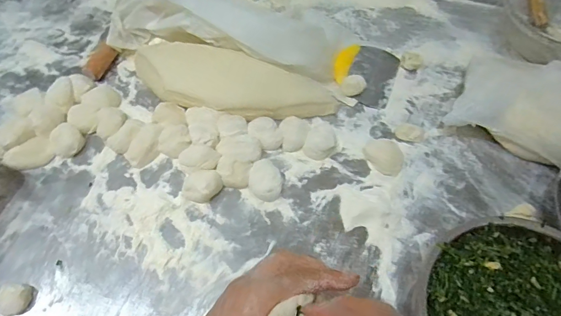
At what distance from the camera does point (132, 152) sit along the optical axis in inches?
22.49

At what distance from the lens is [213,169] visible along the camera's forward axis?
560 mm

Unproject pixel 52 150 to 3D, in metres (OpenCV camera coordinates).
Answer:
(-0.377, -0.013, 0.554)

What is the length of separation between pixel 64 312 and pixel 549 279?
1.966ft

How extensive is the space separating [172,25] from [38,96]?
0.913ft

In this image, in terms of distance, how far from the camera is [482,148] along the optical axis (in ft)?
2.130

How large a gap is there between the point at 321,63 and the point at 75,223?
49.3 centimetres

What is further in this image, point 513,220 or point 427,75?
point 427,75

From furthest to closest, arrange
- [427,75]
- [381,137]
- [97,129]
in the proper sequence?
[427,75], [381,137], [97,129]

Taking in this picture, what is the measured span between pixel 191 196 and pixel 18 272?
0.883 ft

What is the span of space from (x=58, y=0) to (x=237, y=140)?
557 mm

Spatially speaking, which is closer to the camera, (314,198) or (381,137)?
(314,198)

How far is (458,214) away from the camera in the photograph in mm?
588

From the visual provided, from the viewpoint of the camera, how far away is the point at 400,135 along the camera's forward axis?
65.9cm

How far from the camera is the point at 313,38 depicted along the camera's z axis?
658 millimetres

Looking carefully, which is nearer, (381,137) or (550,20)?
(381,137)

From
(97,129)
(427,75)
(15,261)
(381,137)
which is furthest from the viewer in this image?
(427,75)

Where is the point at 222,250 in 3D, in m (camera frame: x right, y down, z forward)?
(-0.085, 0.133, 0.512)

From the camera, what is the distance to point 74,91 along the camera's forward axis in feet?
1.977

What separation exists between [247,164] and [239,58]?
200 millimetres

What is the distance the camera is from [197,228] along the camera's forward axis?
1.722 feet

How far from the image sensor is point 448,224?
58.0cm

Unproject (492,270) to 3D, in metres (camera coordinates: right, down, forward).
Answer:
(0.243, 0.132, 0.457)
